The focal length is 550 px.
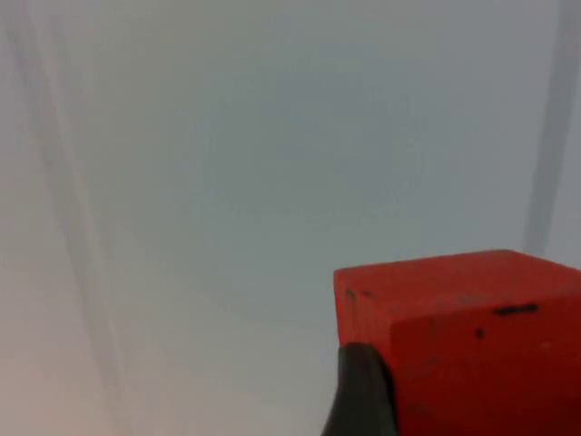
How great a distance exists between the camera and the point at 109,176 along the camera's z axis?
0.432 metres

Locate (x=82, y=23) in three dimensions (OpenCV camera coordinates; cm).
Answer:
(-13.8, -14.0, 37.2)

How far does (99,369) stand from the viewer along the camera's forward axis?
55.4 centimetres

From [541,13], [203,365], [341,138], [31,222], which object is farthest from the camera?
[203,365]

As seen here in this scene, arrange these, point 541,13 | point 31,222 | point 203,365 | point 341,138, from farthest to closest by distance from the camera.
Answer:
1. point 203,365
2. point 31,222
3. point 341,138
4. point 541,13

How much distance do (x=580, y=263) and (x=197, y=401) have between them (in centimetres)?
36.2

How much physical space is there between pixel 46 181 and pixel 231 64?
19.0cm

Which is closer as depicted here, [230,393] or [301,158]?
[301,158]

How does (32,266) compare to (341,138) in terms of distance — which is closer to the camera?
(341,138)

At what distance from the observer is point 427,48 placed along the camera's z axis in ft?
1.116

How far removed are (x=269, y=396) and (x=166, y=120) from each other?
0.900 feet

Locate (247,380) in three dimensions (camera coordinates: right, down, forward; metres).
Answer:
(-0.039, 0.136, 0.517)

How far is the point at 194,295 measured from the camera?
479 millimetres

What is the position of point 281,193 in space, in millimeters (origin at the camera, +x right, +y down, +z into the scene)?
(-6, -30, 410)

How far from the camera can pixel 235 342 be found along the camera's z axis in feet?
1.630

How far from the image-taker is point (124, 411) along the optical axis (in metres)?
0.574

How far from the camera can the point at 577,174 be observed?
34.8 cm

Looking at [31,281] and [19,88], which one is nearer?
[19,88]

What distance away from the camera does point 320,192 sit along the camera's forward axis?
403 mm

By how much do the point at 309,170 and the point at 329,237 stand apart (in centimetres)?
5.7

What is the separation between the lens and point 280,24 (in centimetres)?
34.9

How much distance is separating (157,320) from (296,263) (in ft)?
0.492

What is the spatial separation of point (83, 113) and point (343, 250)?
0.217 meters
